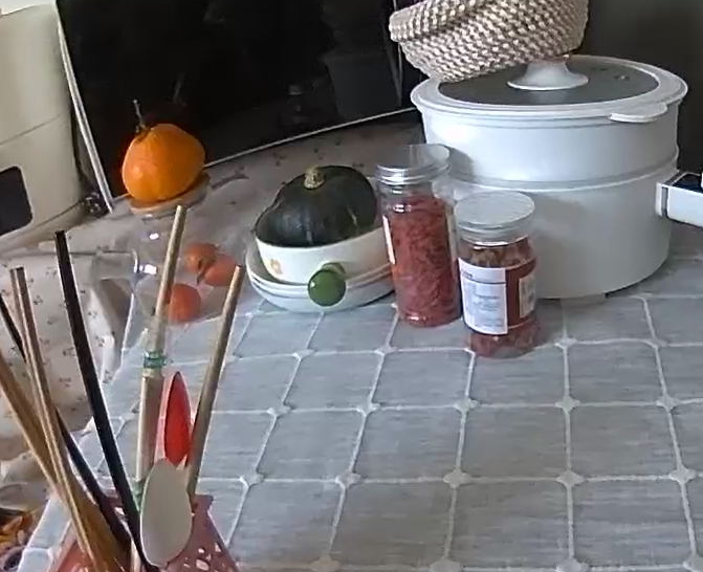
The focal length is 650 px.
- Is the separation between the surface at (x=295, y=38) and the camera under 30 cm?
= no
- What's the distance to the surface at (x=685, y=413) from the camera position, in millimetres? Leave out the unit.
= 394
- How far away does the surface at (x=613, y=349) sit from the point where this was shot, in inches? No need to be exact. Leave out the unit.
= 18
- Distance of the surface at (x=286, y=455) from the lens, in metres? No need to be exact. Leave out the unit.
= 0.45
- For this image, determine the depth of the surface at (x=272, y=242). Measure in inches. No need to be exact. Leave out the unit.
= 23
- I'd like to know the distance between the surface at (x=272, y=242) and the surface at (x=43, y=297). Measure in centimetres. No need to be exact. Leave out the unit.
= 30
